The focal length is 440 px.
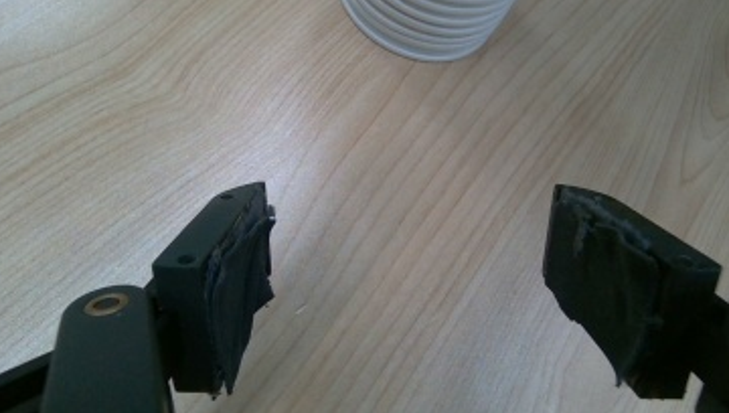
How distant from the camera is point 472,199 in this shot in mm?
165

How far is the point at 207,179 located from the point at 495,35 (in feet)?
0.450

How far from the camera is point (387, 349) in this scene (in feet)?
0.460

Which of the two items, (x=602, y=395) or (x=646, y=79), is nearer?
(x=602, y=395)

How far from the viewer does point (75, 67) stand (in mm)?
147

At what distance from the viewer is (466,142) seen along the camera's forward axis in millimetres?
172

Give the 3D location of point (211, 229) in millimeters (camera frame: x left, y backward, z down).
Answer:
(26, -74, 4)

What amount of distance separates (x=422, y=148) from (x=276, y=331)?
0.084m

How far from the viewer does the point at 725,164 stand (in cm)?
20.0

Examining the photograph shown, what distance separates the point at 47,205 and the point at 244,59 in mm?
80

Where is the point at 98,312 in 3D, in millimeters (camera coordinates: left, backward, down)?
(37, -61, 15)

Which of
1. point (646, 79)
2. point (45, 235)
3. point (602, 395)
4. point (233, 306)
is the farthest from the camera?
point (646, 79)

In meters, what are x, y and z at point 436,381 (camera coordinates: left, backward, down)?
(-0.023, -0.140, 0.056)

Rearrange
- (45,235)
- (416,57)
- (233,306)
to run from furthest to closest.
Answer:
1. (416,57)
2. (45,235)
3. (233,306)

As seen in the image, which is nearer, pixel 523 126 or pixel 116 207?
pixel 116 207

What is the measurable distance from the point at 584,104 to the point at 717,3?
0.409 feet

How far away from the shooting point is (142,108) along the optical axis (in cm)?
14.8

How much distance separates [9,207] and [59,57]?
0.054 m

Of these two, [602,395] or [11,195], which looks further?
[602,395]

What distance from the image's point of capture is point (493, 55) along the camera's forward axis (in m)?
0.190

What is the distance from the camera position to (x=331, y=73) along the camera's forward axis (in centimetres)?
16.9

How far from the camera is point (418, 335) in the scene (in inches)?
5.66

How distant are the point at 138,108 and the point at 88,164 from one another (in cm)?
2.5
